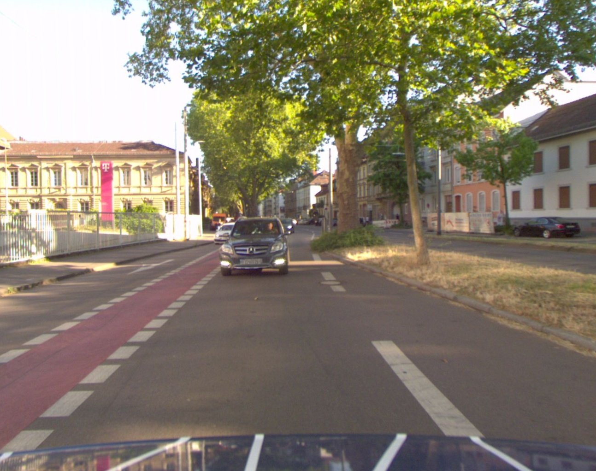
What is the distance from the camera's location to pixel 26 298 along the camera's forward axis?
30.7 ft

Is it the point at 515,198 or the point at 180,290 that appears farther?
the point at 515,198

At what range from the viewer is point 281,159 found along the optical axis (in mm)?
61479

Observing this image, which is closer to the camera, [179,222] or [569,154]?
[179,222]

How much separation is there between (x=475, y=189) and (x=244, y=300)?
44940 mm

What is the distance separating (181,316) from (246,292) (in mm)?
2457

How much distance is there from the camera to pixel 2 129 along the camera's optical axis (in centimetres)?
5617

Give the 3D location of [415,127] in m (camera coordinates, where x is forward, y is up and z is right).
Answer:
(9.91, 2.48, 2.63)

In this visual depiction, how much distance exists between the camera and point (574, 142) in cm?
3530

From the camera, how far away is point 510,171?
117 ft

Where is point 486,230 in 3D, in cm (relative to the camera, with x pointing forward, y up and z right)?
(3718, 44, 1561)

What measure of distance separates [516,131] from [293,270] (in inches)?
1182

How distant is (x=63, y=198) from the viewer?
52.0 meters

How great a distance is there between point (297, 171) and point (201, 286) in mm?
54587

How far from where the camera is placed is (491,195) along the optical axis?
45677mm

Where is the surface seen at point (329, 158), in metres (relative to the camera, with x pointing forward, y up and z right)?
(29.74, 5.39, 1.98)

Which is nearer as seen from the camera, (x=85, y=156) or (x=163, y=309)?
(x=163, y=309)

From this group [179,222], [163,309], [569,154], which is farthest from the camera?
[569,154]

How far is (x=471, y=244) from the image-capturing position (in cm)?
2501

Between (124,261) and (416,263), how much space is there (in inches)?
456

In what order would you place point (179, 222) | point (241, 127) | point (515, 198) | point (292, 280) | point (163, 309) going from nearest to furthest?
1. point (163, 309)
2. point (292, 280)
3. point (241, 127)
4. point (179, 222)
5. point (515, 198)

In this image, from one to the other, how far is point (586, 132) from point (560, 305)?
33589mm

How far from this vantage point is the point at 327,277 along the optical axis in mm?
11504
